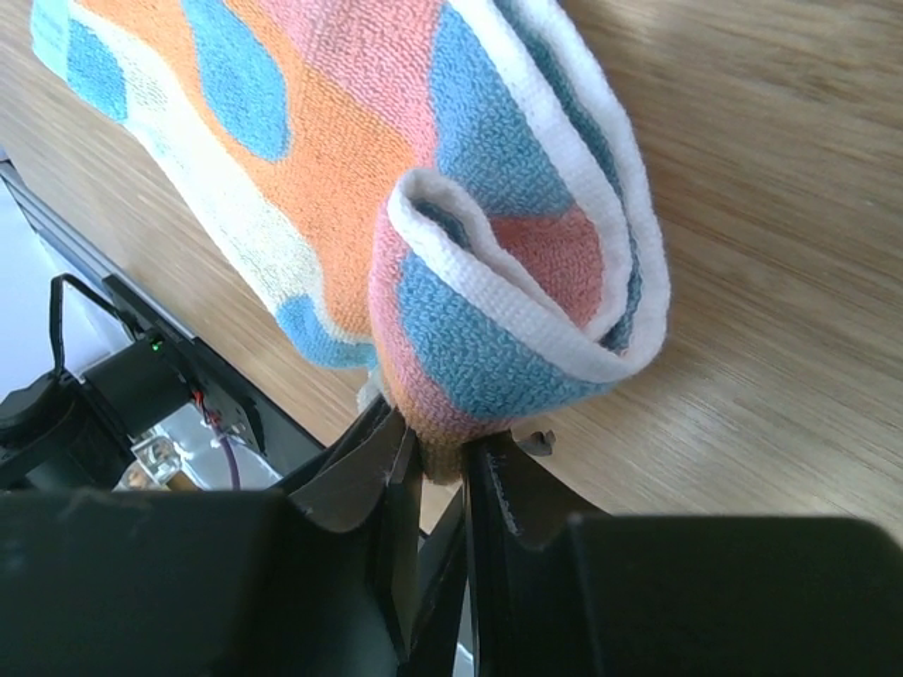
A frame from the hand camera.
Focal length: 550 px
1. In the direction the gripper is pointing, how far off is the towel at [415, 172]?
The towel at [415, 172]: 0.4 inches.
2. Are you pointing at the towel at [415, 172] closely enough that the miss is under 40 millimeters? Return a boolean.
False
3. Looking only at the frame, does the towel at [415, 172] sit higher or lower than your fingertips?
The towel at [415, 172] is higher in the frame.
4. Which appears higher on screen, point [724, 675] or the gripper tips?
In the picture, the gripper tips appear higher than point [724, 675].
